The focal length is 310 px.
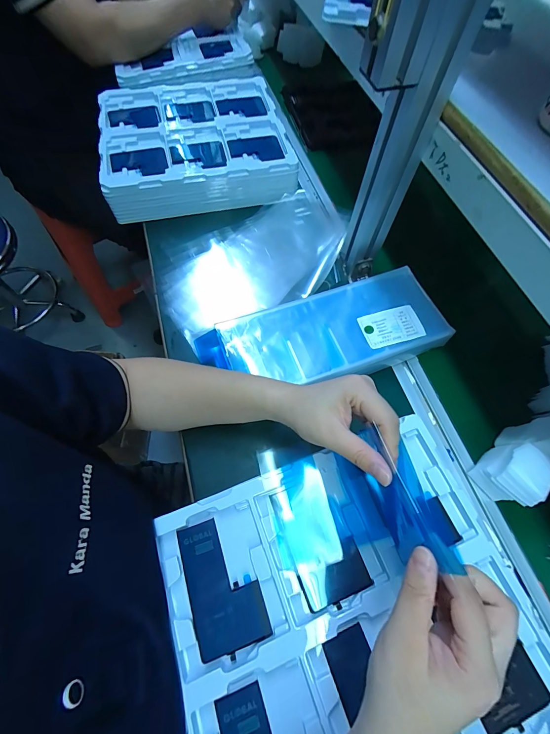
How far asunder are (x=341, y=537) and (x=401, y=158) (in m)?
0.41

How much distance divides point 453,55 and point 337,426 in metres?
0.33

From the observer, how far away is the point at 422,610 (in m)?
0.20

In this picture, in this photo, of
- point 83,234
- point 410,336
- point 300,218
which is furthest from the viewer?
point 83,234

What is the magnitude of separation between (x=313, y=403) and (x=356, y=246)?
29.2 centimetres

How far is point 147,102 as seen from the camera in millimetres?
600

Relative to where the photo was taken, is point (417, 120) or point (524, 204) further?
point (417, 120)

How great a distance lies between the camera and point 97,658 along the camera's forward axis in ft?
0.64

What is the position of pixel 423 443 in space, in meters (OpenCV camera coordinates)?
(0.168, 0.086, 0.349)

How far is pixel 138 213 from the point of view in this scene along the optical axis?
0.53 meters

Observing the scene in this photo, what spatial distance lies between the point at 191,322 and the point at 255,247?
0.18m

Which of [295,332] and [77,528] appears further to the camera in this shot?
[295,332]

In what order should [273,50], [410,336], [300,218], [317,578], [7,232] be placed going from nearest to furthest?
[317,578]
[410,336]
[300,218]
[273,50]
[7,232]

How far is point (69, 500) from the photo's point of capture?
0.22 meters

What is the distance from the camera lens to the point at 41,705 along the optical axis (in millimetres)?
157

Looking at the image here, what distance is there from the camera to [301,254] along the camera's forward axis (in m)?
0.52

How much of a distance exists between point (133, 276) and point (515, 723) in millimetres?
1366

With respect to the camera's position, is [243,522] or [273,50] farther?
[273,50]

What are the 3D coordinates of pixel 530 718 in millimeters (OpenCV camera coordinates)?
(215, 296, 261)

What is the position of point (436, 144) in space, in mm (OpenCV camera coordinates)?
(167, -230, 320)

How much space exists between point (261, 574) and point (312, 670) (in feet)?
0.28

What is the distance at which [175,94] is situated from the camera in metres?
0.61

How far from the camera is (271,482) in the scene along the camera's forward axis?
1.085ft
